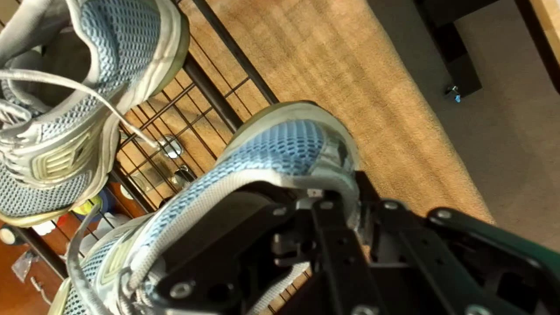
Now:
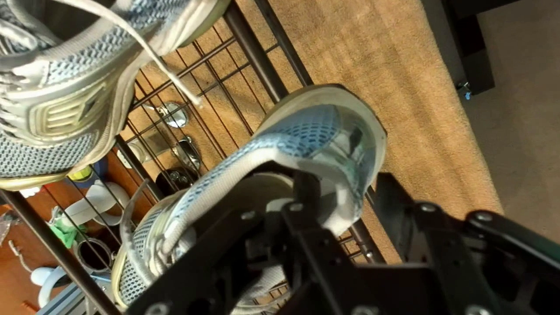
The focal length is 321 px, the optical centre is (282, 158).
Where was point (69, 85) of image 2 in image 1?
[60, 139]
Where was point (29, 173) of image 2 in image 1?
[38, 211]
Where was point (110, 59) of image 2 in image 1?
[89, 116]
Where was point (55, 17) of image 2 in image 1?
[47, 90]
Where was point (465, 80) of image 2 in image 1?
[452, 84]
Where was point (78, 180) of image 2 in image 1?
[89, 214]
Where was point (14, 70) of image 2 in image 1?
[16, 134]
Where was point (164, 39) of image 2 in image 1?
[135, 93]
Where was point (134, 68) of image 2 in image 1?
[114, 118]
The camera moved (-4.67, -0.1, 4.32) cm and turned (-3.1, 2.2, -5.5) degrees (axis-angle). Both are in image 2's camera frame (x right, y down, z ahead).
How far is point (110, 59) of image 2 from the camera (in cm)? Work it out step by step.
Match in image 1: (89, 116)
Lens distortion: small
Corrected for the turn = (89, 116) rotated by (3.1, -2.2, 5.5) degrees = (76, 77)
Disparity in x = 76 - 110 = -34 px
Pixels from centre = 76 - 282 = -206 px
Depth = (focal length · move right - pixels from centre · move ahead) / disparity = (321 · (-4.67) - (-206) · 4.32) / (-34) = (-1499.07 - (-889.92)) / (-34) = -609.15 / (-34) = 17.9 cm
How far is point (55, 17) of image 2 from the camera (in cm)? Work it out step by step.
Match in image 1: (47, 90)
Lens distortion: small
Corrected for the turn = (47, 90) rotated by (3.1, -2.2, 5.5) degrees = (33, 45)
Disparity in y = 45 - 17 = 28 px
Pixels from centre = 45 - 158 = -113 px
Depth = (focal length · move down - pixels from centre · move ahead) / disparity = (321 · (-0.1) - (-113) · 4.32) / 28 = (-32.1 - (-488.16)) / 28 = 456.06 / 28 = 16.3 cm
